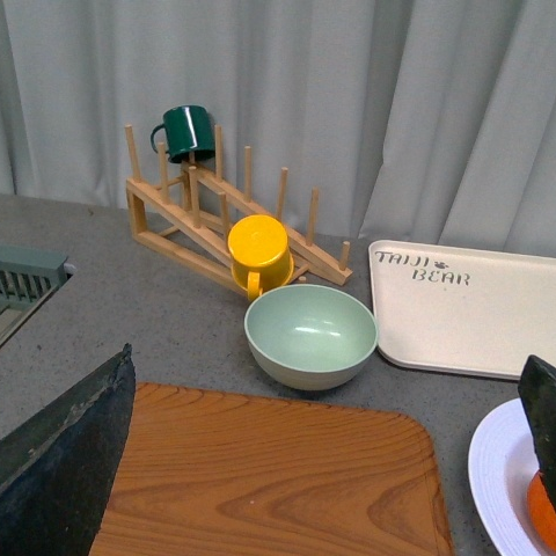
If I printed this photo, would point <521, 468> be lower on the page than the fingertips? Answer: Yes.
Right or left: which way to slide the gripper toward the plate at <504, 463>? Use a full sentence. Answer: To bring the tool in line with the plate at <504, 463>, nudge it right.
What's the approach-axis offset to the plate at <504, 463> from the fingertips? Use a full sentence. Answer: The along-axis distance from the fingertips to the plate at <504, 463> works out to 17.8 centimetres.
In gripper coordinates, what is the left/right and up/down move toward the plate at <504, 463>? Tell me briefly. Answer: You'd move 17.7 centimetres to the right and 25.5 centimetres down.
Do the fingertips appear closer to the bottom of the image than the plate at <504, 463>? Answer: No.
